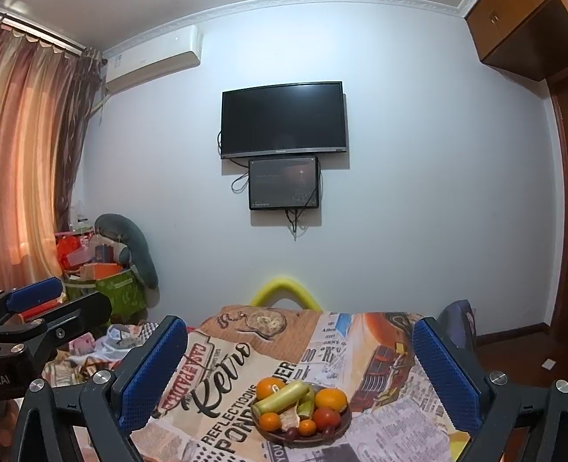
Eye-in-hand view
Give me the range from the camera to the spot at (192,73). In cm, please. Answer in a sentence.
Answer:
The spot at (192,73) sits 159.7 centimeters from the camera.
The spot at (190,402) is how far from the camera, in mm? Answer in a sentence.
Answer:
The spot at (190,402) is at a depth of 452 millimeters.
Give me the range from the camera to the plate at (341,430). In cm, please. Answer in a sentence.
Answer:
From the lens, the plate at (341,430) is about 37.3 centimeters away.
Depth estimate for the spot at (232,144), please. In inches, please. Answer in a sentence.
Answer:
The spot at (232,144) appears at a camera distance of 59.6 inches.
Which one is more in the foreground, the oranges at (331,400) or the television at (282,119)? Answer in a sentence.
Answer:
The oranges at (331,400) and the television at (282,119) differ in depth, and the closer of them is the oranges.
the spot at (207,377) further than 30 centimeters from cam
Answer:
yep
